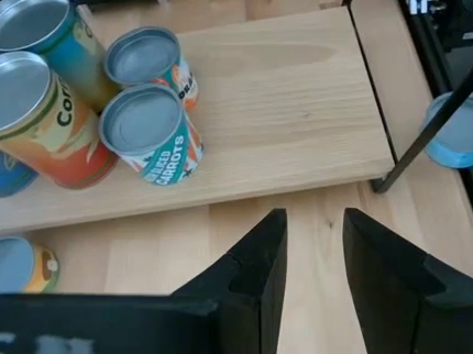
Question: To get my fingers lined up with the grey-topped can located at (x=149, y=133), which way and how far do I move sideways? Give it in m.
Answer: Left 0.110 metres.

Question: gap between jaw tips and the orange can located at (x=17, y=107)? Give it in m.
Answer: About 0.229 metres.

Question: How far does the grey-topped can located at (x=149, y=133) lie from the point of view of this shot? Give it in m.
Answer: About 0.268 metres.

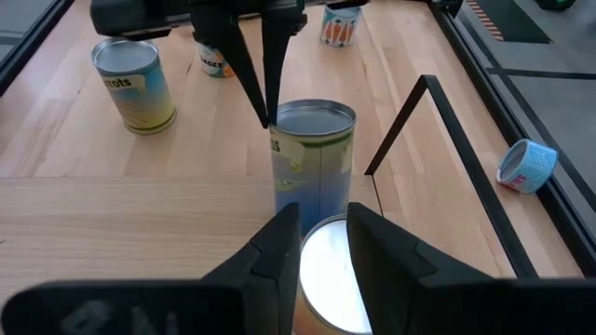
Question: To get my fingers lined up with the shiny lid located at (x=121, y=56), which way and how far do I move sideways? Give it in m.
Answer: Left 0.202 metres.

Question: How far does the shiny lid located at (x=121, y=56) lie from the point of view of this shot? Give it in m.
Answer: About 0.326 metres.

